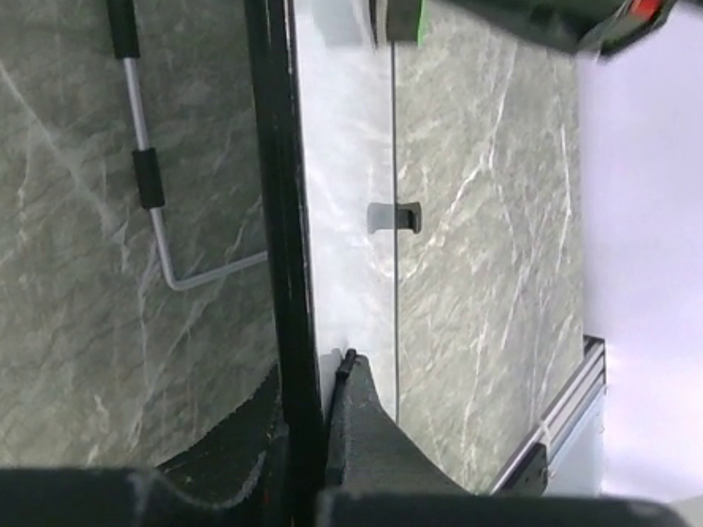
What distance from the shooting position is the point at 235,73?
31.3 centimetres

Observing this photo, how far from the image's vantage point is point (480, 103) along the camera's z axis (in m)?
0.492

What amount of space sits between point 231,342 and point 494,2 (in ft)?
0.692

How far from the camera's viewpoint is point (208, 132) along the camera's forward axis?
1.006 ft

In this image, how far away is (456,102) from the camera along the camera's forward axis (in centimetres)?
46.6

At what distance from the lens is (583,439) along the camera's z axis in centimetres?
80.2

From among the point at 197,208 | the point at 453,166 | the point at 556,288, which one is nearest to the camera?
the point at 197,208

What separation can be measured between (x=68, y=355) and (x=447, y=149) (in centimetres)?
30.5

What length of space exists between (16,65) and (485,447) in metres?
0.513

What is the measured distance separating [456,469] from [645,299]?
0.346 metres

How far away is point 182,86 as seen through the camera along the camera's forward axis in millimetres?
292

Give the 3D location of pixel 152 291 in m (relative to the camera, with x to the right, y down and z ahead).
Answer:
(-0.095, 0.014, 0.296)

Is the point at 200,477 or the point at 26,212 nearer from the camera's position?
the point at 200,477

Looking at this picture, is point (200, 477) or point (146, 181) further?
point (146, 181)

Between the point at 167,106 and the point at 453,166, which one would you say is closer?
the point at 167,106

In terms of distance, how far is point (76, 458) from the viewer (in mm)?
278

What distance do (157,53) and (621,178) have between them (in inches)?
22.24

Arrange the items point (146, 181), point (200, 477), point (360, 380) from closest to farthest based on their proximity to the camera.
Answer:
point (200, 477)
point (360, 380)
point (146, 181)

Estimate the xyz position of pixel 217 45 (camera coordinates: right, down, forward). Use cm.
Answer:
(-6.5, -10.5, 30.3)

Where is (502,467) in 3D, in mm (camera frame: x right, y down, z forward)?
(158, 213, 636)

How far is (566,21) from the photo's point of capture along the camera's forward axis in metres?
0.242

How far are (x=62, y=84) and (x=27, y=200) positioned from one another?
49 millimetres

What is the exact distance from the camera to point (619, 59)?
0.636m
